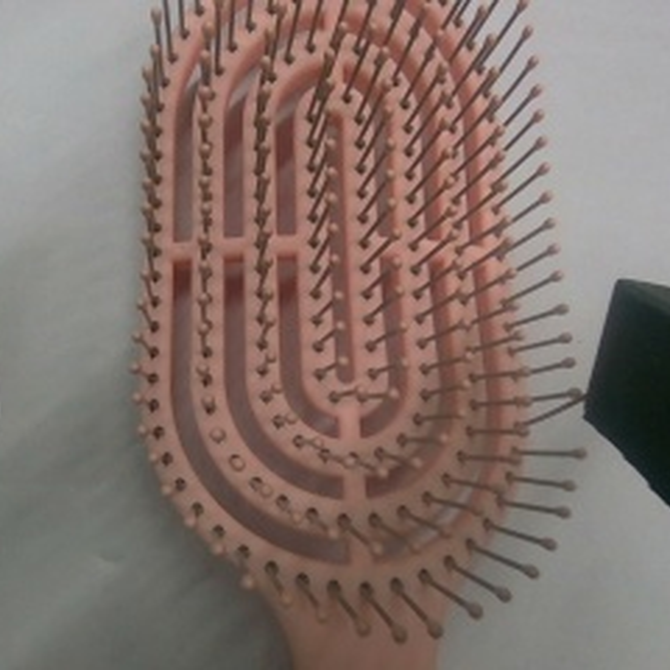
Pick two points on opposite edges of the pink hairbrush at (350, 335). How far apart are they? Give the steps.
Actual size ≈ 8.8 cm
Edges: (138, 335), (568, 335)
Size in the image = 568 - 138 = 430 px
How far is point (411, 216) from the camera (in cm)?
11.4
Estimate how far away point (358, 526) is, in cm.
9.6
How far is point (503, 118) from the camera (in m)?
0.135
